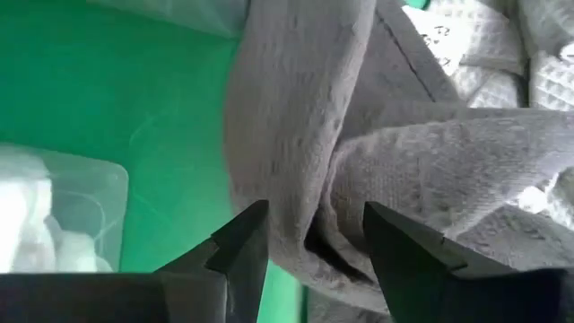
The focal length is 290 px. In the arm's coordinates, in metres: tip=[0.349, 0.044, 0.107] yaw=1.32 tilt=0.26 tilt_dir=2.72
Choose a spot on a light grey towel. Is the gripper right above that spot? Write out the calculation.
Light grey towel: pixel (355, 153)
Spot straight below the gripper: (319, 211)
Offset right in the picture ≈ 0.019 m
Offset up in the picture ≈ 0.020 m
Picture right, in the arm's axes = (cos(yaw), sin(yaw)) = (cos(1.32), sin(1.32)) = (0.248, 0.969)
Picture up, in the arm's axes = (-sin(yaw), cos(yaw)) = (-0.969, 0.248)
Move = offset right × picture right + offset up × picture up = 0.019 × (0.248, 0.969) + 0.020 × (-0.969, 0.248) = (-0.015, 0.023) m
Goal = tip + move = (0.349, 0.044) + (-0.015, 0.023) = (0.334, 0.067) m
Distance to move = √((-0.015)² + 0.023²) = 0.027 m
Lined up (within 0.02 m)? 0.027 ≥ 0.02, so no
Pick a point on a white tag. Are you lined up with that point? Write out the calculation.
White tag: pixel (445, 32)
Spot straight below the gripper: (319, 211)
Offset right in the picture ≈ 0.096 m
Offset up in the picture ≈ 0.097 m
Picture right, in the arm's axes = (cos(yaw), sin(yaw)) = (cos(1.32), sin(1.32)) = (0.248, 0.969)
Picture up, in the arm's axes = (-sin(yaw), cos(yaw)) = (-0.969, 0.248)
Move = offset right × picture right + offset up × picture up = 0.096 × (0.248, 0.969) + 0.097 × (-0.969, 0.248) = (-0.070, 0.117) m
Goal = tip + move = (0.349, 0.044) + (-0.070, 0.117) = (0.279, 0.161) m
Distance to move = √((-0.070)² + 0.117²) = 0.136 m
Lined up (within 0.02 m)? 0.136 ≥ 0.02, so no
